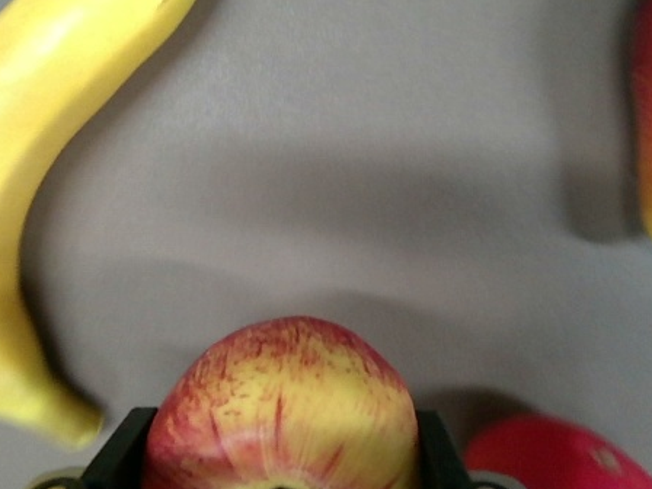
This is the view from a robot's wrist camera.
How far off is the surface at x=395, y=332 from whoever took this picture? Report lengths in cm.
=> 22.0 centimetres
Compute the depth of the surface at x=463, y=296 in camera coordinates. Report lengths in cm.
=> 21.8 centimetres
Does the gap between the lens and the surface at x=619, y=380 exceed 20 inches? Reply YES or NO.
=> NO
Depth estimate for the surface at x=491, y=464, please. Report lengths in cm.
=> 19.2 centimetres
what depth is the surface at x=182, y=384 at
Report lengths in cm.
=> 14.3 centimetres
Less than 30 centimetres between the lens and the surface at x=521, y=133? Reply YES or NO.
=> YES
